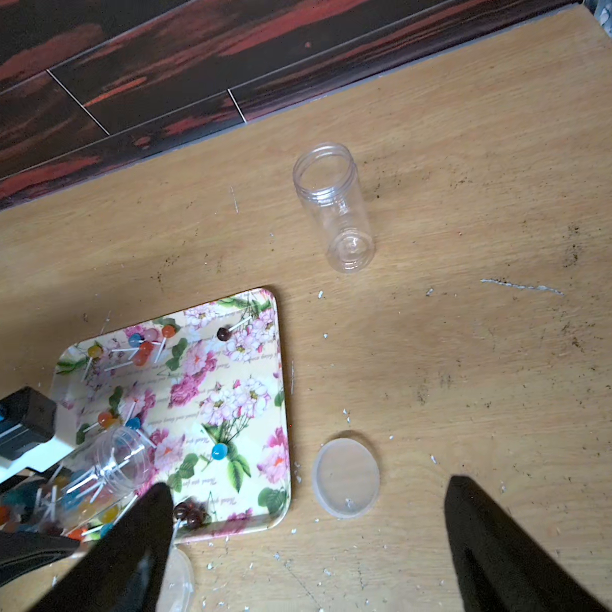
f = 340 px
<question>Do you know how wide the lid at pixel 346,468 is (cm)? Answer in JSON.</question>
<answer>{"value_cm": 5.4}</answer>
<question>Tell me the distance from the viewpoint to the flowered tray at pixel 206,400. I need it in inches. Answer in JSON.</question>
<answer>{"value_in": 13.7}</answer>
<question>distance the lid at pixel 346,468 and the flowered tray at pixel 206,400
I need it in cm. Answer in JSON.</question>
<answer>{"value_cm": 15.3}</answer>
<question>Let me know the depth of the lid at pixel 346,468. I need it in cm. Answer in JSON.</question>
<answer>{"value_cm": 28.3}</answer>
